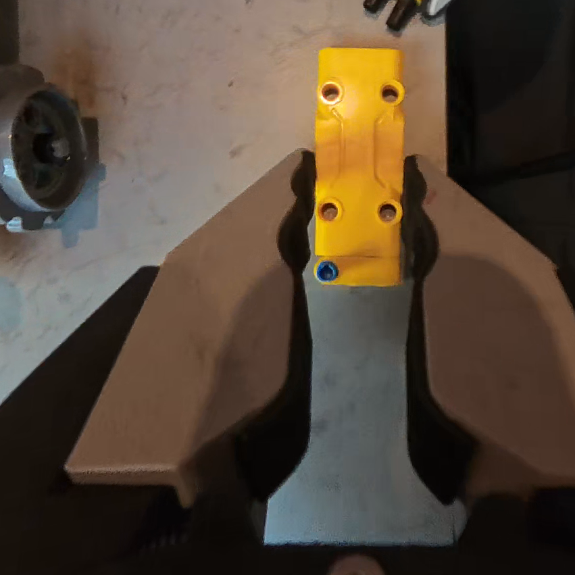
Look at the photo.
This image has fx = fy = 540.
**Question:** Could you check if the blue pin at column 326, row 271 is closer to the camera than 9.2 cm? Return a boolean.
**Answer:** False

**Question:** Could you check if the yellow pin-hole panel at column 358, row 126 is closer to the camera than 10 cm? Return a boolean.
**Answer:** False

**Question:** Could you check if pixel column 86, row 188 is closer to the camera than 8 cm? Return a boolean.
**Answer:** False

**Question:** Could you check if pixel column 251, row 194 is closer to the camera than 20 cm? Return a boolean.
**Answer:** True

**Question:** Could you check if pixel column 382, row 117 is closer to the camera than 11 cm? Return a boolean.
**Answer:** False

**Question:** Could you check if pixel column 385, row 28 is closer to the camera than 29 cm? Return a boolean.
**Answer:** True

